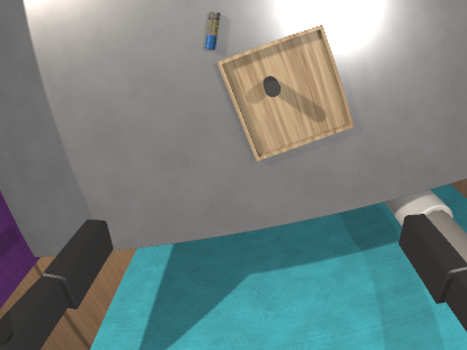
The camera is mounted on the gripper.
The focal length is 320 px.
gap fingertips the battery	34.5 centimetres
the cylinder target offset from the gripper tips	2.2 centimetres to the right, then 1.3 centimetres up, then 29.3 centimetres forward
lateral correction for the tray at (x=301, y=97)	6.6 centimetres to the right
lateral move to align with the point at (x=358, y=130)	15.6 centimetres to the right
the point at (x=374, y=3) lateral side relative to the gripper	Right
